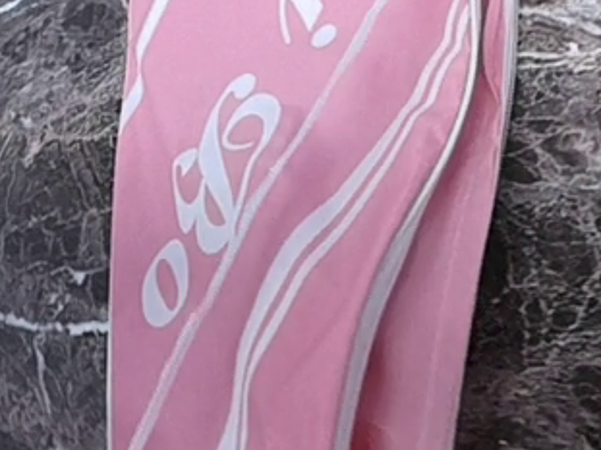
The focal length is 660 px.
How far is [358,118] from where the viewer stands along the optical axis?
0.777 ft

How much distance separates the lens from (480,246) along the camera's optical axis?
20.3cm

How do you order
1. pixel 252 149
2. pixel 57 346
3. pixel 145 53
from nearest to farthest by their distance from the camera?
pixel 252 149, pixel 57 346, pixel 145 53

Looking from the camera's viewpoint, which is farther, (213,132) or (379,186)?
(213,132)

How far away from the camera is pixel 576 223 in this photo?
20.3 cm

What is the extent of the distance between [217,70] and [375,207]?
0.400ft

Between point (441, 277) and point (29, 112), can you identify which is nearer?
point (441, 277)

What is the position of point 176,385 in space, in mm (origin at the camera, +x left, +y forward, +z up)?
(47, 242, -60)

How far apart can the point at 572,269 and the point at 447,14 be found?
10.5 cm

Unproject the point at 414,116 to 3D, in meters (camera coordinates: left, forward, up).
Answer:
(-0.038, 0.222, 0.037)

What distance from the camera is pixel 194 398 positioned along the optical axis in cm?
23.5

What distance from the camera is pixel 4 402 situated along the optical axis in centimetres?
30.1

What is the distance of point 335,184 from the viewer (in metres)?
0.229

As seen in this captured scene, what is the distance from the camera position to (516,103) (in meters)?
0.227

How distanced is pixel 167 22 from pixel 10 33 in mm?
166

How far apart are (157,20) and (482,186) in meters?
0.201

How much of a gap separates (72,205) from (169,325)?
10.3cm

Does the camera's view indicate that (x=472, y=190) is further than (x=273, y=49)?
No

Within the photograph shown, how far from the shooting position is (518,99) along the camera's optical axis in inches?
8.94

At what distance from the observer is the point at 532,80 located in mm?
228

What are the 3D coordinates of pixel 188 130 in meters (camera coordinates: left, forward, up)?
(0.049, 0.285, 0.041)

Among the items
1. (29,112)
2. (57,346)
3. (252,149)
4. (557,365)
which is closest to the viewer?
(557,365)

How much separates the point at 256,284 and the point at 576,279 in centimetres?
10.8
